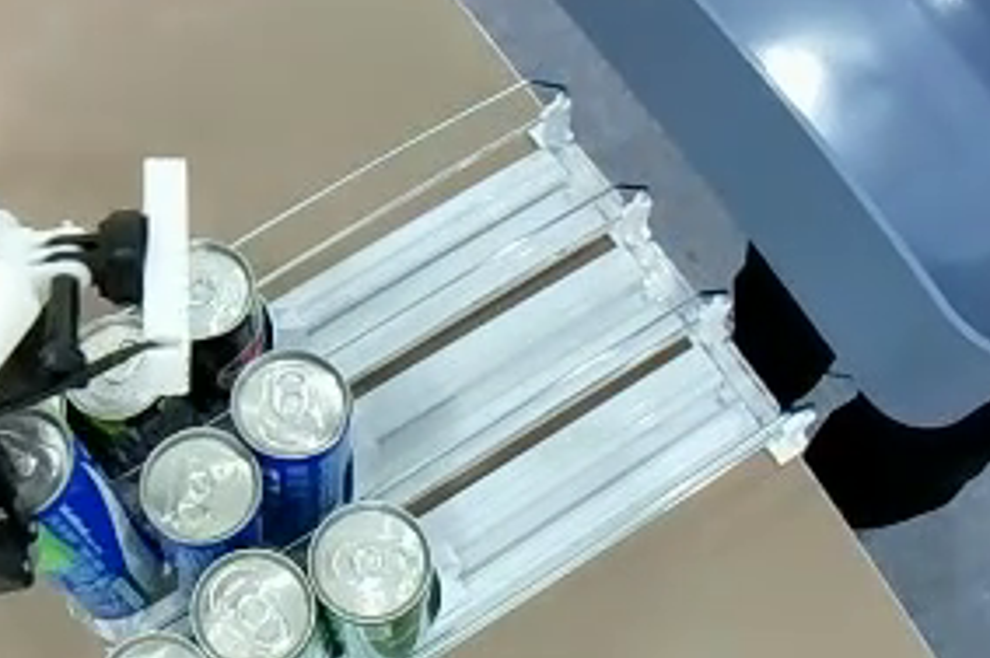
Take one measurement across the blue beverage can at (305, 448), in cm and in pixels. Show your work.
Physical size: about 4.3 cm
Endpoints: (253, 448), (351, 448)
Apparent size = 351 - 253 = 98 px
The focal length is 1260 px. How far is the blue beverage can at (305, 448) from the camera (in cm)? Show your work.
Distance from the camera = focal length * physical size / apparent size = 1260 * 4.3 / 98 = 55.3 cm
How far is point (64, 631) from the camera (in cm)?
65.9
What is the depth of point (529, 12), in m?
1.768
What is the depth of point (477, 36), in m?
0.750
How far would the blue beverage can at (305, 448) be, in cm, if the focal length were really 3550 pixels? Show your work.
Distance from the camera = focal length * physical size / apparent size = 3550 * 4.3 / 98 = 155.8 cm
